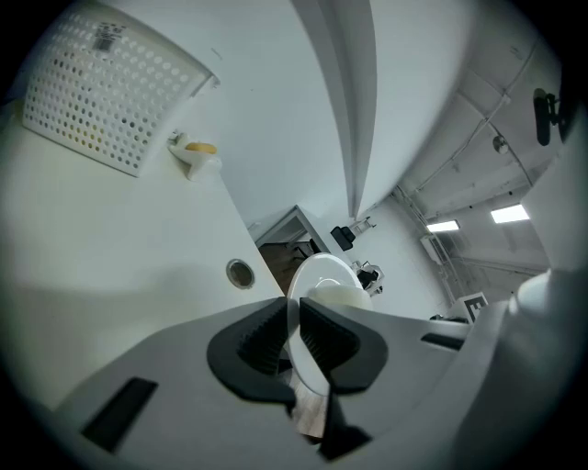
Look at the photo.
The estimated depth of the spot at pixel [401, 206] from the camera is 391.5 cm.
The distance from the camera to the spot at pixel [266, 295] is 27.0 cm.
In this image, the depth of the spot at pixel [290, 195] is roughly 110.7 cm.
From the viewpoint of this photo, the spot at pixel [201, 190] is 30.2 cm away.
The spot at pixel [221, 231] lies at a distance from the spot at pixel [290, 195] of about 88.4 cm.
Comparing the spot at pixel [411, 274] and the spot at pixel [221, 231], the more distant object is the spot at pixel [411, 274].
